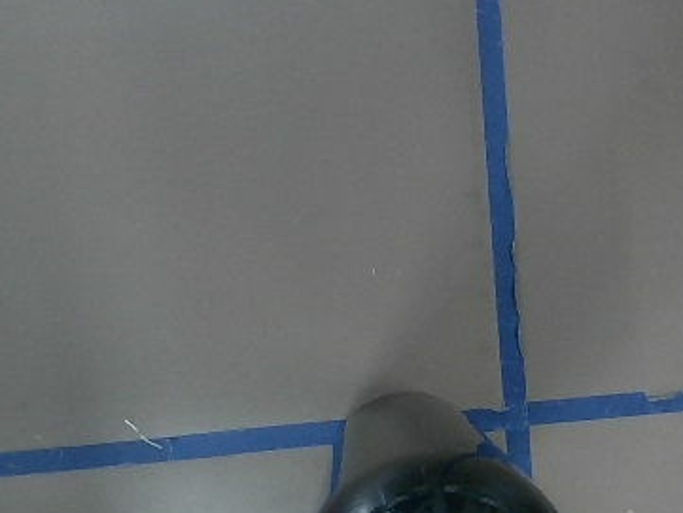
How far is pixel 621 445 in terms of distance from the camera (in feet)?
1.167

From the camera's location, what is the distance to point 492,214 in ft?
1.179

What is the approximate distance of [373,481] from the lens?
21.3 cm

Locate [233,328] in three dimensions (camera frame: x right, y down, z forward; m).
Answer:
(-0.044, 0.030, 0.361)

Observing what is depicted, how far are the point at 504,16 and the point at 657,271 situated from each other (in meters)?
0.122

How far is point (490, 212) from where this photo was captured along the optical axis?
35.9cm

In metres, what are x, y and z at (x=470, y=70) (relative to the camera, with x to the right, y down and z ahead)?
(0.053, -0.075, 0.361)

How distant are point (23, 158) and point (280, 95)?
107mm

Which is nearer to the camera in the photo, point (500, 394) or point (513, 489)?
point (513, 489)

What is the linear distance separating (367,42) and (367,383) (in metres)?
0.139

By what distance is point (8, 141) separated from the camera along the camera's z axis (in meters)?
0.364

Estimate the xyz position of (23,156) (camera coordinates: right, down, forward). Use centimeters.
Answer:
(-12.8, -4.0, 36.4)

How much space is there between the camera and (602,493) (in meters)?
0.355

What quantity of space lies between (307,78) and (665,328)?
18.0cm

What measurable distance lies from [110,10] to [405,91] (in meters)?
0.123

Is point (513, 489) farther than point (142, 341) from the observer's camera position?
No

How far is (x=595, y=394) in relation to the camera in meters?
0.356

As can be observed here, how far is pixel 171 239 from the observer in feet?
1.188

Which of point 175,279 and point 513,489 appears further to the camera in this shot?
point 175,279

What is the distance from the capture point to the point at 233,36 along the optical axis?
1.192 ft
